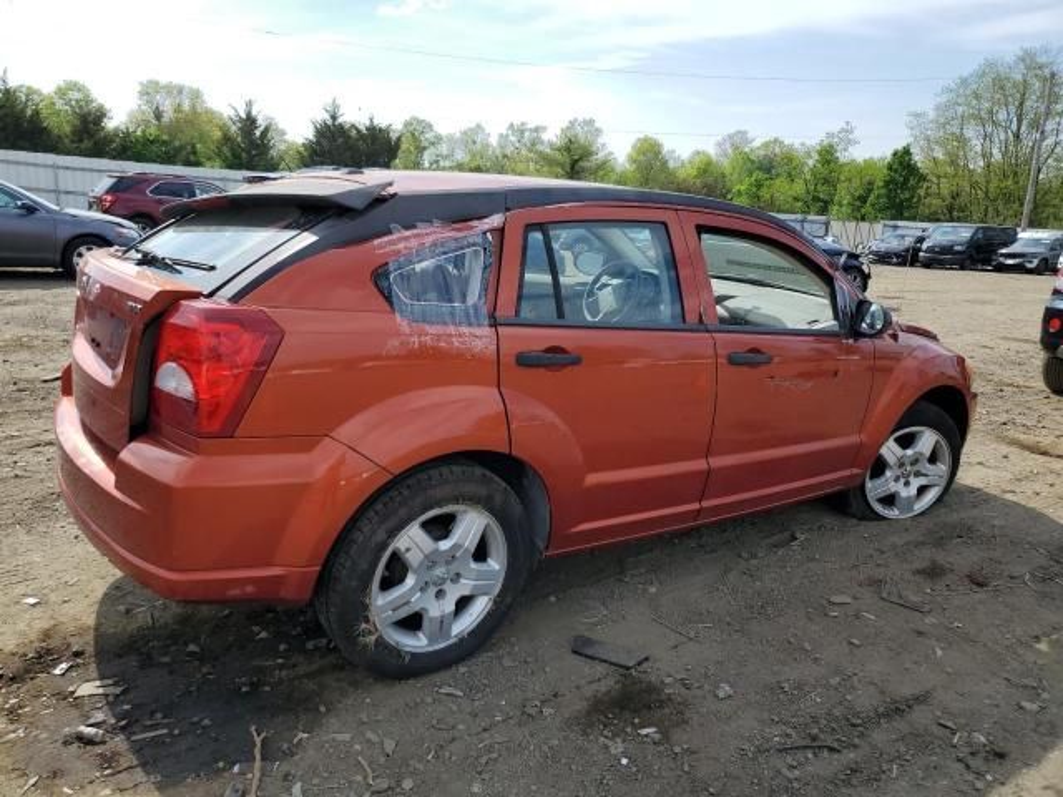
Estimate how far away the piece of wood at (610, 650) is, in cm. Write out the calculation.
Edge pixels: (570, 642), (644, 663)
Physical size ~ 29.4 cm
Size in the image = sqrt((644 - 570)**2 + (663 - 642)**2) = 77 px
Focal length ~ 840 px
Depth = focal length * physical size / size in the image = 840 * 29.4 / 77 = 320.7 cm
